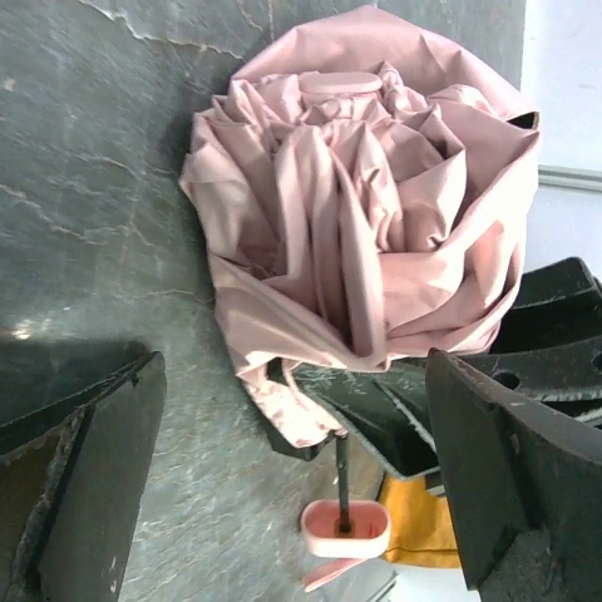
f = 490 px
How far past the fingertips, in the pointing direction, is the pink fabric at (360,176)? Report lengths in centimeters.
approx. 2.1 cm

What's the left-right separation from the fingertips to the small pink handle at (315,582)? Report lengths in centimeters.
right by 1.4 cm

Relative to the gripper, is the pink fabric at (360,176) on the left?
no

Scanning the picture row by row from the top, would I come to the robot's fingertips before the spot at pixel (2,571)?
yes

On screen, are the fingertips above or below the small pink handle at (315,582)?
above

